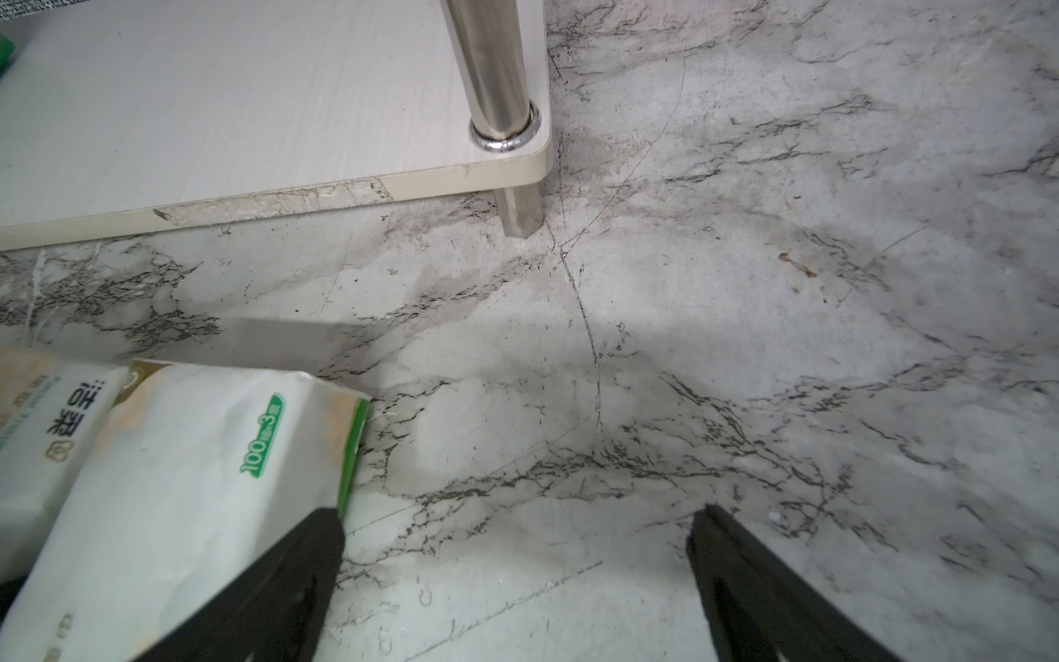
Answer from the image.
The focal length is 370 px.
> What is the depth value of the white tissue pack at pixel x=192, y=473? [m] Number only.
0.134
